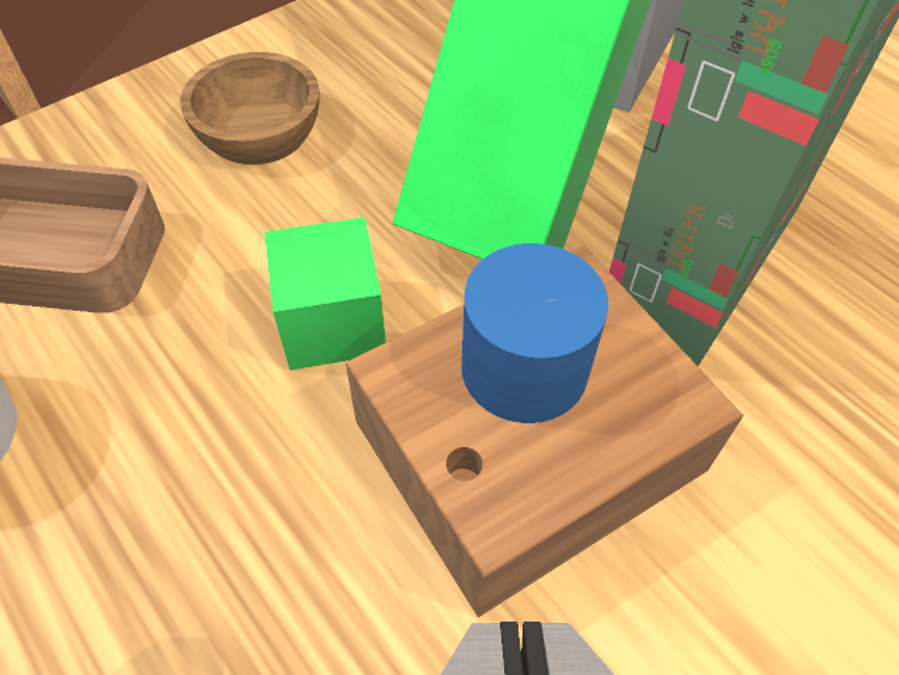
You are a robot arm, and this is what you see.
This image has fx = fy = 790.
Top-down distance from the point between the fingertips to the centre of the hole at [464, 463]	6.5 centimeters
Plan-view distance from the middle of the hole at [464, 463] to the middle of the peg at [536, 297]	3.5 centimeters
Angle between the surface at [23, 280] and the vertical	0°
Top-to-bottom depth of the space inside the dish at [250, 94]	1.7 centimeters
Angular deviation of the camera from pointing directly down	35°
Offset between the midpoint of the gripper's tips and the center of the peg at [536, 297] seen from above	9.6 centimeters
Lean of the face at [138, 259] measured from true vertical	0°
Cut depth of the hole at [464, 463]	1.3 centimeters
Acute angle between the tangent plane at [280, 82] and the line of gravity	21°
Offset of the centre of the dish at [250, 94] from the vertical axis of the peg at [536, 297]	17.4 centimeters
